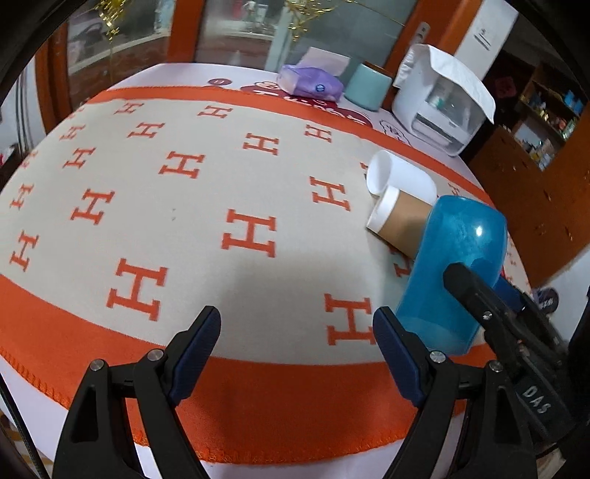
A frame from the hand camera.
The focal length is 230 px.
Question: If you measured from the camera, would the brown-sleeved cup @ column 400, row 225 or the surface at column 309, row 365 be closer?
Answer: The surface at column 309, row 365.

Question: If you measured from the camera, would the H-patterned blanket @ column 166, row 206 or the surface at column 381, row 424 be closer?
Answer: The surface at column 381, row 424.

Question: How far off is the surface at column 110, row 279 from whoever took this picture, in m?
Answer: About 0.133 m.

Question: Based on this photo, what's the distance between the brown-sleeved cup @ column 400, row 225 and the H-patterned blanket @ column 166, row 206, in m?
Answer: About 0.221 m.

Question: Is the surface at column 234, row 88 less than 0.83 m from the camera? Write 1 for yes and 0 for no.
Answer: 1

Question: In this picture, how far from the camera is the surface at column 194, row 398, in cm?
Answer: About 11.3 cm.

